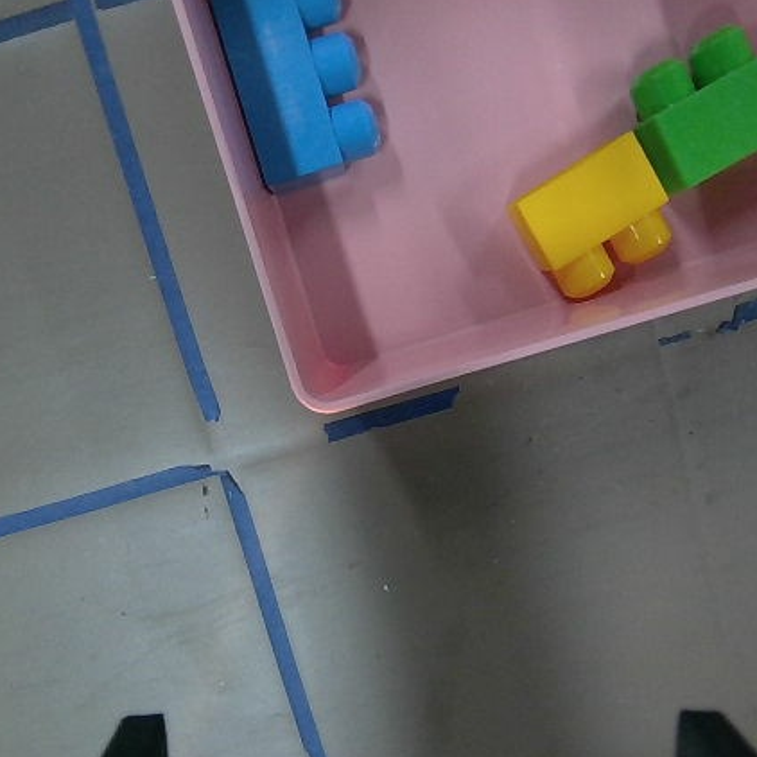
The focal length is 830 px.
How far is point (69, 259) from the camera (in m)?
0.428
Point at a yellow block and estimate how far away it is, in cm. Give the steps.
Position in the image: (605, 191)
Opposite edges: (526, 241), (650, 166)
Size in the image = √((650 − 526)² + (241 − 166)²) = 145 px
Physical size ≈ 6.7 cm
Distance = focal length × physical size ÷ size in the image = 830 × 6.7 ÷ 145 = 38.4 cm
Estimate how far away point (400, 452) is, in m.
0.444
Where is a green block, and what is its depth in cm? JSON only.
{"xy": [709, 115], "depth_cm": 38.8}
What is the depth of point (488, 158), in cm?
42.2
